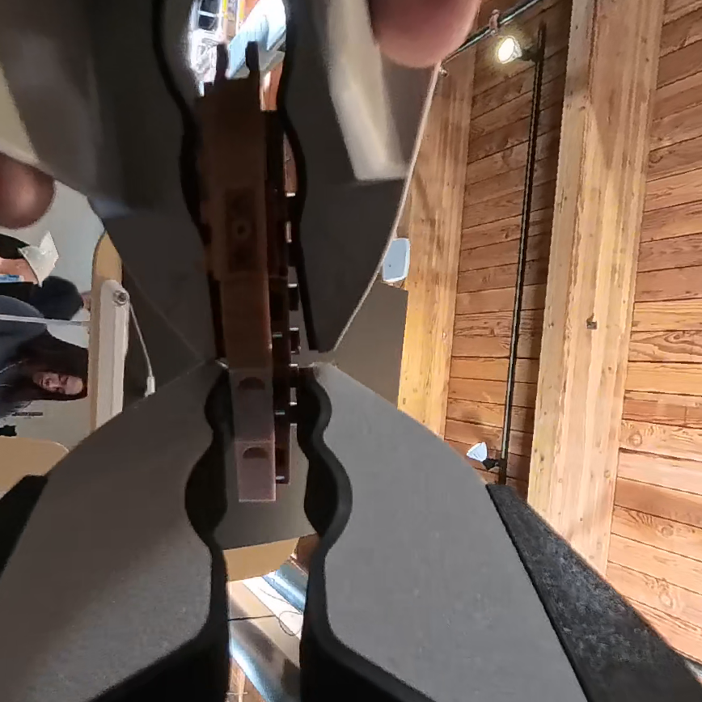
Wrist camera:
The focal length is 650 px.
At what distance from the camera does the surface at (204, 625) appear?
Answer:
6.8 cm.
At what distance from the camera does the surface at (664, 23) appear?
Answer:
311.1 cm.
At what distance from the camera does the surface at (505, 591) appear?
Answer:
7.9 cm.
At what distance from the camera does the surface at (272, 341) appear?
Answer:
11.5 cm.
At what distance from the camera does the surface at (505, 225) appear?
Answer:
385.2 cm.
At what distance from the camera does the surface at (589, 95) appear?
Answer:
293.3 cm.
